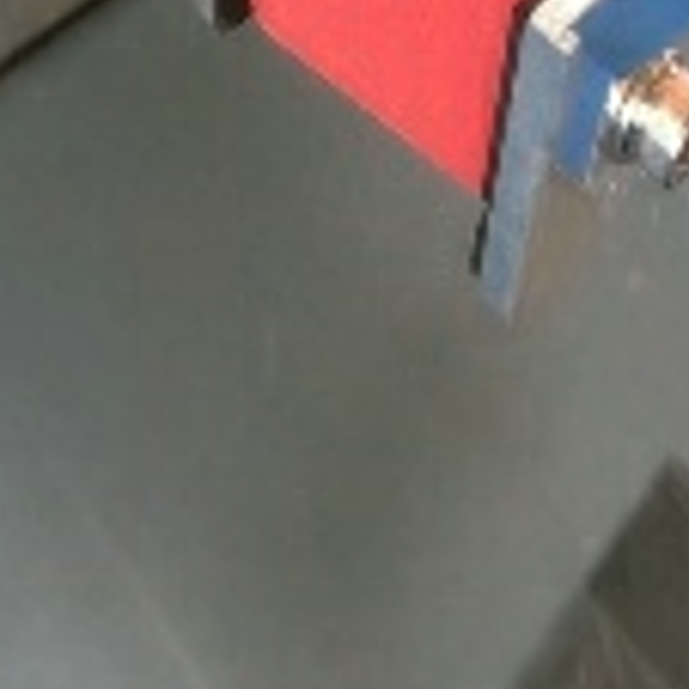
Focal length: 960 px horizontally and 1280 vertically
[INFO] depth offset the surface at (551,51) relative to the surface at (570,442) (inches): -8.5
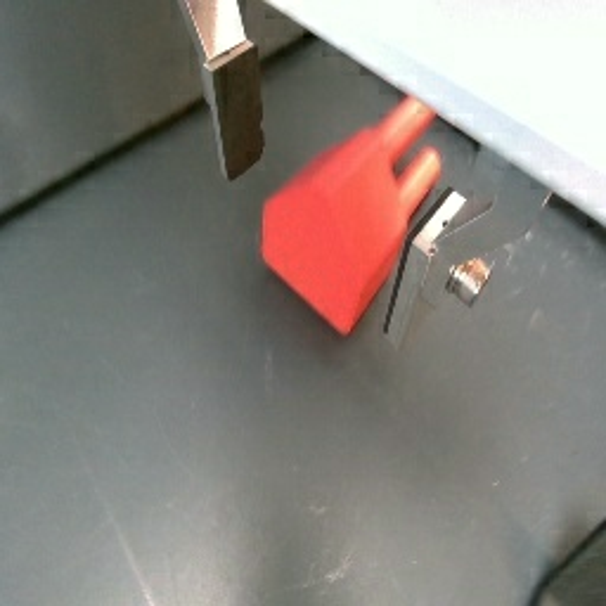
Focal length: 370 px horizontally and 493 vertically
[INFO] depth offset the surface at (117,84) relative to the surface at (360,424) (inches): 2.0
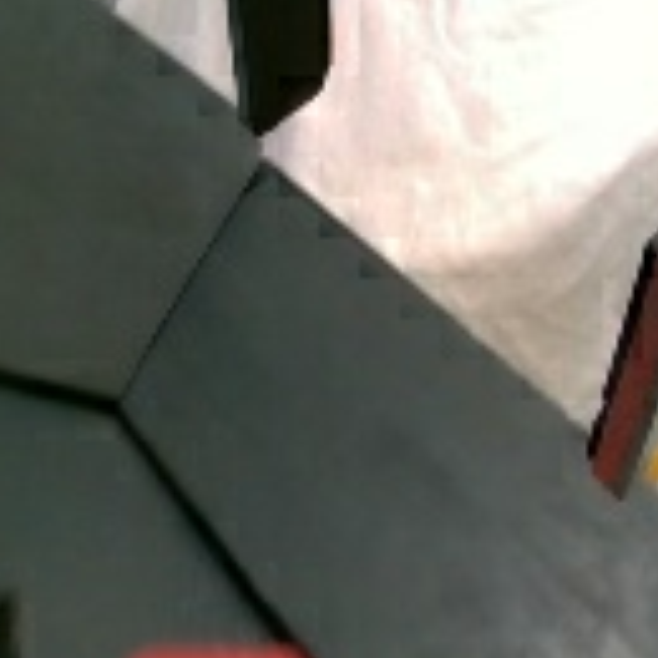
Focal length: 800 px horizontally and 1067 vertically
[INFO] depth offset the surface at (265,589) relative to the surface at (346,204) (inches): -10.7
